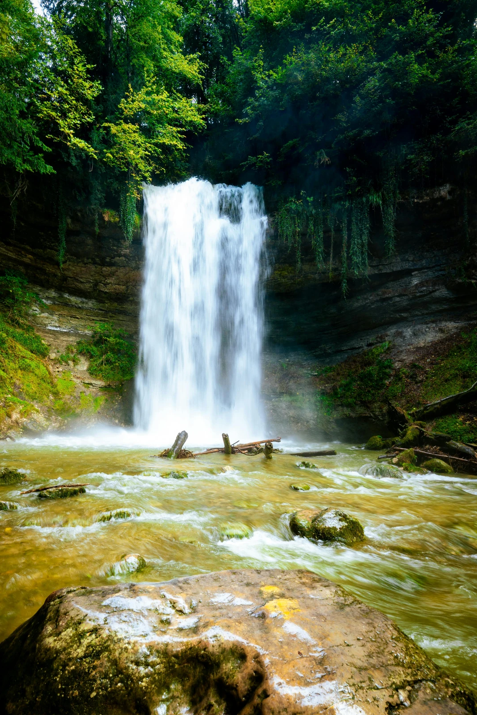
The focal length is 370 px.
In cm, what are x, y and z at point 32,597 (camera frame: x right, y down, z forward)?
(-131, 154, 210)

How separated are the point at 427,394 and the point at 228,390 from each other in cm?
691

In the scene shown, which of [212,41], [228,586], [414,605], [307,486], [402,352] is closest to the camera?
[228,586]

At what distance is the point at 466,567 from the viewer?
317cm

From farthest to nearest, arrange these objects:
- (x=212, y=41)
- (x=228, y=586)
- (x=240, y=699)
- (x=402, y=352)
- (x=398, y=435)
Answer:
(x=212, y=41) → (x=402, y=352) → (x=398, y=435) → (x=228, y=586) → (x=240, y=699)

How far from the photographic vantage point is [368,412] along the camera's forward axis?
12.4 m

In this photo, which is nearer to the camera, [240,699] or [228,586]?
[240,699]

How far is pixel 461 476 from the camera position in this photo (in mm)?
7152

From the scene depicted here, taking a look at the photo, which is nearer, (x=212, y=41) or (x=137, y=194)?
(x=137, y=194)

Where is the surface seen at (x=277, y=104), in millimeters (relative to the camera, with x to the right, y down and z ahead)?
(1262, -8576, 14598)

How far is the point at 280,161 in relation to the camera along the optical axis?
604 inches

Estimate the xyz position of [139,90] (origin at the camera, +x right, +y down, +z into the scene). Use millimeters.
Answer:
(-3704, -9461, 14940)

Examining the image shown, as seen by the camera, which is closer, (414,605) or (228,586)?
(228,586)

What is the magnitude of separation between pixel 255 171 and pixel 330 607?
16732 mm

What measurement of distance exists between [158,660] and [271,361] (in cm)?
1414

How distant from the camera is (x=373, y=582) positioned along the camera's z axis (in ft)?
9.16

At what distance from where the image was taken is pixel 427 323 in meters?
12.8

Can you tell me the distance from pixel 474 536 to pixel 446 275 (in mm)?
10722

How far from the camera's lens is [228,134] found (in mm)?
17454

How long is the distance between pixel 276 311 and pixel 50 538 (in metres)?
12.9

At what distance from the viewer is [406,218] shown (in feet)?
43.8

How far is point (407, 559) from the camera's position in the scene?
129 inches

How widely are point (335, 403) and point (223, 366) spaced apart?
4587mm
